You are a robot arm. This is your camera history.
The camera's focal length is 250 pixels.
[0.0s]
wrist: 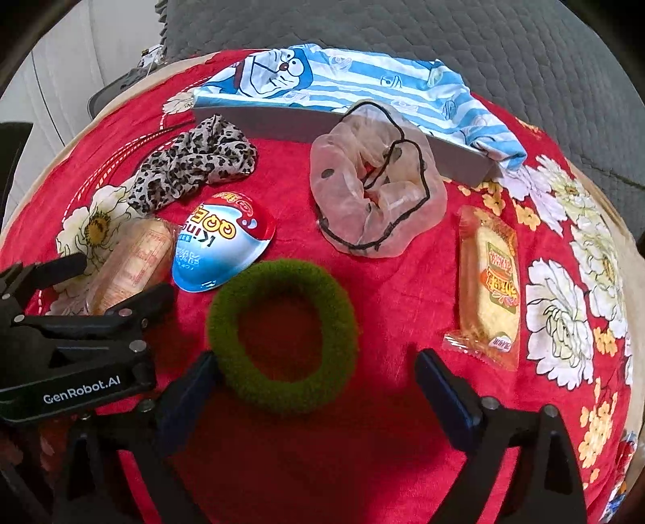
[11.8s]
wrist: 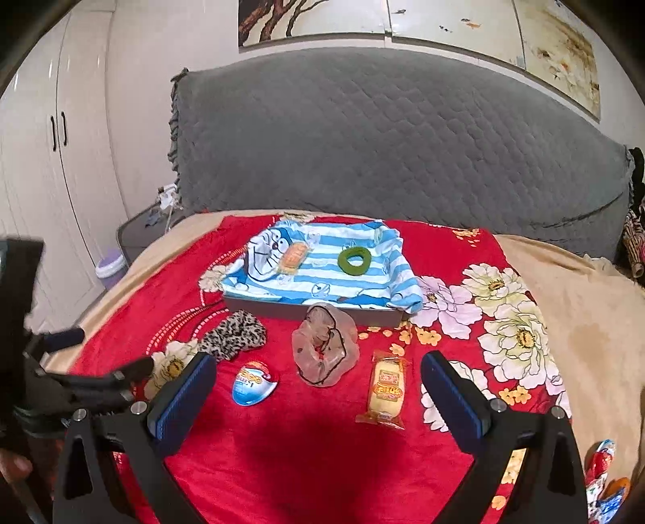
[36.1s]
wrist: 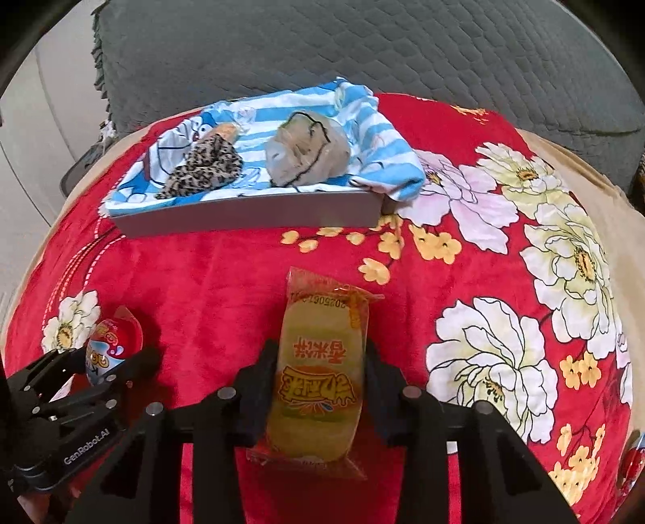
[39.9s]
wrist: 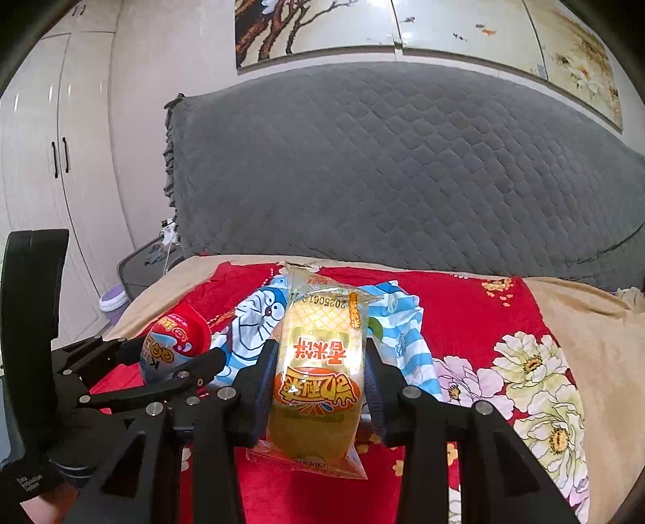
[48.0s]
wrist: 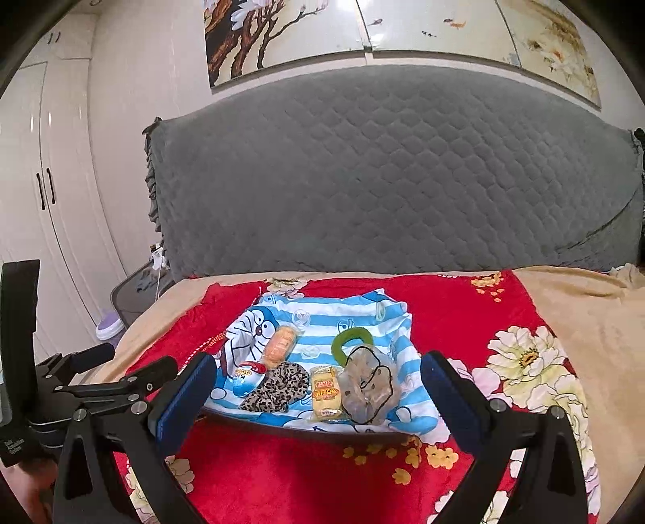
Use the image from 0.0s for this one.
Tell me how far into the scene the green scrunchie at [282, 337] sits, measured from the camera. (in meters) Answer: I'd estimate 0.127 m.
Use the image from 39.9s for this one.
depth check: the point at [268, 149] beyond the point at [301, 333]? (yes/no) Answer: yes
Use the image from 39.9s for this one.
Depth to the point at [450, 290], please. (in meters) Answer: 0.478 m from the camera.
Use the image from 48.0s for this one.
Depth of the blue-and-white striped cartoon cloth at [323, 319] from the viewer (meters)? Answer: The depth is 0.459 m.
